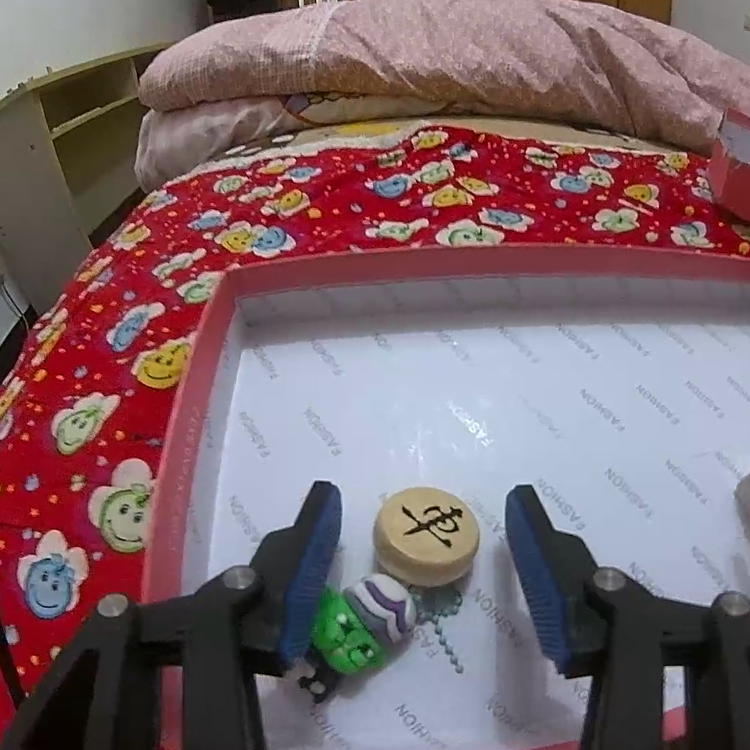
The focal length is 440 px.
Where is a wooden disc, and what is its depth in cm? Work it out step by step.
Position in the image: (424, 530)
Opposite edges: (376, 518), (474, 555)
Size in pixels = sqrt((474 - 376)**2 + (555 - 518)**2) = 105 px
Physical size ~ 2.9 cm
Distance = focal length * physical size / size in pixels = 440 * 2.9 / 105 = 12.2 cm
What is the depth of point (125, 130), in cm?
122.5
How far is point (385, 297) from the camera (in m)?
0.183
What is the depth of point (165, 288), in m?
0.237
